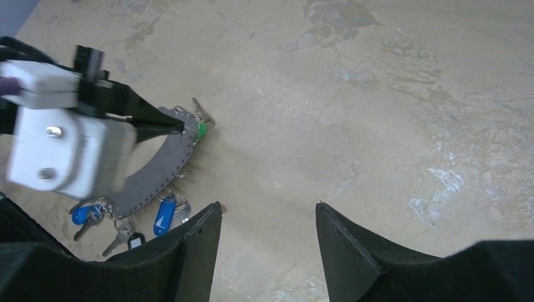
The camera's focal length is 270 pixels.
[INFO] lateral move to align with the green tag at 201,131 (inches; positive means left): 3.3
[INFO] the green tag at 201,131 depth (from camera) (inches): 13.3
